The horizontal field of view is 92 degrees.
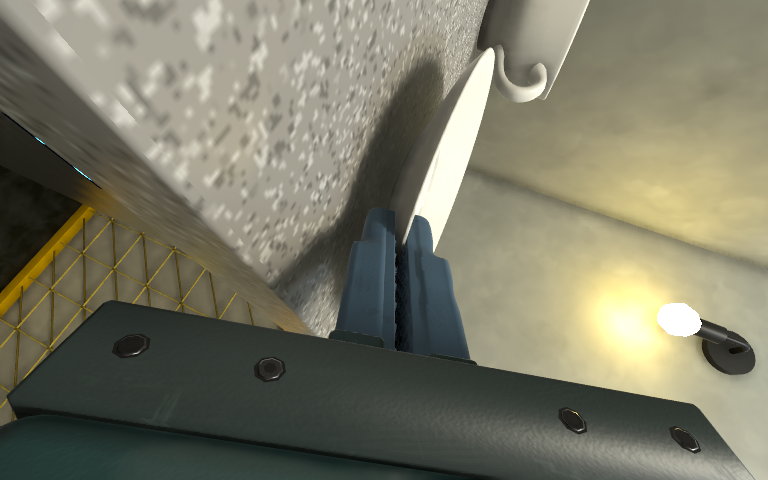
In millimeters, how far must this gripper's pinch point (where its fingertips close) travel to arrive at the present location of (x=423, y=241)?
25

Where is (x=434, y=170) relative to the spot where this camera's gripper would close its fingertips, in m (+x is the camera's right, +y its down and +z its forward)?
(0.026, -0.038, 0.068)

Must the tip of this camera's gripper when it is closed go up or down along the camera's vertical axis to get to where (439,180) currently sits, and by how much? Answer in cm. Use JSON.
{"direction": "up", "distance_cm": 3.5}

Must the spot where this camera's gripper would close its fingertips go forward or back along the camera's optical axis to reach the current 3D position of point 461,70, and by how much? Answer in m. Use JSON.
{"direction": "forward", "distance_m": 0.111}

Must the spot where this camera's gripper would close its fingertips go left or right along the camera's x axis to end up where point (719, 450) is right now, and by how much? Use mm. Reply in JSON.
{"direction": "right", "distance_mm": 53}

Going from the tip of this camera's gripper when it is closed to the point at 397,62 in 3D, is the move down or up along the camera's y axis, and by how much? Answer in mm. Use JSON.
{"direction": "up", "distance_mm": 64}

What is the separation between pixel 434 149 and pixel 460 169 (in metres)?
0.134

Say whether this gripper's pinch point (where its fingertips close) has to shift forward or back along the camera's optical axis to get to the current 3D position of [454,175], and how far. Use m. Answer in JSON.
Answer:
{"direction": "forward", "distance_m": 0.097}

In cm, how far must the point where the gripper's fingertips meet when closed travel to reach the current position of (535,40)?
18.2

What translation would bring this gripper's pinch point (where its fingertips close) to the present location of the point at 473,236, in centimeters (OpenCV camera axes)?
(21.7, -0.6, 76.2)

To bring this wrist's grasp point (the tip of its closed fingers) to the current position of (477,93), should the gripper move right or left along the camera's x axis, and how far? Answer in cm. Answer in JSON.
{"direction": "right", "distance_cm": 4.6}

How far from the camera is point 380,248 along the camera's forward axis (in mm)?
118

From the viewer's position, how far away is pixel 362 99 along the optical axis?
123 millimetres

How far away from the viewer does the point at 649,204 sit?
837 millimetres

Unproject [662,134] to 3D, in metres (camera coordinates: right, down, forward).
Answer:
(0.516, -0.195, 0.684)

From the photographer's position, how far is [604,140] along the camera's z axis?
0.747 meters

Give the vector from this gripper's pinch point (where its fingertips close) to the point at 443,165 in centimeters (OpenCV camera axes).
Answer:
(3.3, -4.3, 7.7)

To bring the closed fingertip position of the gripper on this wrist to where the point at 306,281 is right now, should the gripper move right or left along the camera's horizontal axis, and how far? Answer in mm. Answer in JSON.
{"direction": "left", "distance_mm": 33}
